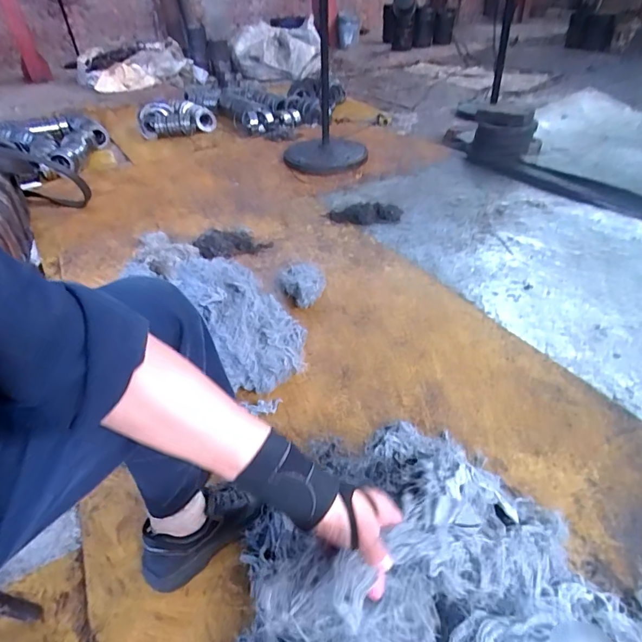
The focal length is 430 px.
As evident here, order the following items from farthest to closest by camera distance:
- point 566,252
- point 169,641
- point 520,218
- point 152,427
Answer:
point 520,218 > point 566,252 > point 169,641 > point 152,427

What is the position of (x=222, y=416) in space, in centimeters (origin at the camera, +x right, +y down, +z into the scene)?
(-8.4, 8.1, 36.6)

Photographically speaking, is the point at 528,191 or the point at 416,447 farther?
the point at 528,191

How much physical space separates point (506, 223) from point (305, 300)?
0.799 m

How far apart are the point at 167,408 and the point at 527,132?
6.401 ft

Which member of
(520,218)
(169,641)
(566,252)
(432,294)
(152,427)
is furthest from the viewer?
(520,218)

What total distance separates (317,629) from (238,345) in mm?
556

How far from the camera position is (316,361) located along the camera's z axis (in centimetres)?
105.8

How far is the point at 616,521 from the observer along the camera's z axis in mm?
713

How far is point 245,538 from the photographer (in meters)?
0.723

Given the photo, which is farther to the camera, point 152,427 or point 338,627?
point 338,627

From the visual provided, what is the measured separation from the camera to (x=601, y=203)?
1.517m

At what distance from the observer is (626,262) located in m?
1.278

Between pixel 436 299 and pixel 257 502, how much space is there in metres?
0.722

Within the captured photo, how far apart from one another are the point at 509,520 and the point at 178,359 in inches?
22.16

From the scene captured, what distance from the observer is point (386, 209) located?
61.98 inches

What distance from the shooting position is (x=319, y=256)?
57.37 inches

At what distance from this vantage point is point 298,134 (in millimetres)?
2539

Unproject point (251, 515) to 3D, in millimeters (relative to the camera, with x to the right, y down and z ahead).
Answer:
(-119, 332, 731)

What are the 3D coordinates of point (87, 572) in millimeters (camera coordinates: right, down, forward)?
(-380, 410, 696)

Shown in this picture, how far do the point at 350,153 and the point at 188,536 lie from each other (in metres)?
1.834

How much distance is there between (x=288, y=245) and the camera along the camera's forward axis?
153.1cm

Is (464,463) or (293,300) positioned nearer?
(464,463)
